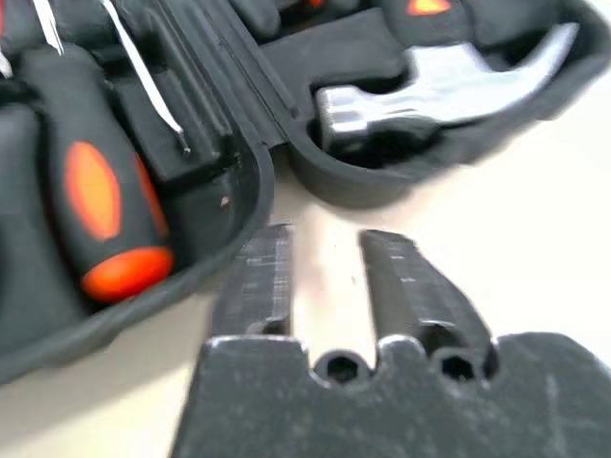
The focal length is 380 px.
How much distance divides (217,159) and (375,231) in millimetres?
57

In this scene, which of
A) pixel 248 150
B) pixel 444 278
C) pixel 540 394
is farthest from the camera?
pixel 248 150

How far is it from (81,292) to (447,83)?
0.137 meters

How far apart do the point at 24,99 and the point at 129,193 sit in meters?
0.060

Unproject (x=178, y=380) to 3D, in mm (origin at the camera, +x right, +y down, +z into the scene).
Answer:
(-38, 45, 113)

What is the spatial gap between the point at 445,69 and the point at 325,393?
5.16 inches

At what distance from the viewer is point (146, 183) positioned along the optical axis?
0.116 metres

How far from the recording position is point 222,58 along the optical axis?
13.8cm

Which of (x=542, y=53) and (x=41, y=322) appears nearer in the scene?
(x=41, y=322)

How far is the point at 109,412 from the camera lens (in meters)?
0.108

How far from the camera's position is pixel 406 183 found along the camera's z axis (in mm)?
119

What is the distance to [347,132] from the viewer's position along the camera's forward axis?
4.94 inches

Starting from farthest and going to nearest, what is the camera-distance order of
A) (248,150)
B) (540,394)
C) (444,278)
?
(248,150) → (444,278) → (540,394)

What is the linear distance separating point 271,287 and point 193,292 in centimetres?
2.8

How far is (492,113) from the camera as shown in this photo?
0.132 meters

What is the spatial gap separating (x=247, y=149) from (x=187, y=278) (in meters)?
0.047

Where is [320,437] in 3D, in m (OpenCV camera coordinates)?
(0.002, 0.026, 0.047)

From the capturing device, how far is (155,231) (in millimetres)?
109

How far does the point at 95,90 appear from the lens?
12.8 centimetres

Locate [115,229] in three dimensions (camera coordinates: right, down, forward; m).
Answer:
(-0.052, 0.000, 0.104)

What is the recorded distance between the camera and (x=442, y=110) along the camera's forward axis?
131 mm

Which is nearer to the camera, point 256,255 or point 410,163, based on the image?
point 256,255

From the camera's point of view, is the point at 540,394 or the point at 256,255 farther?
the point at 256,255
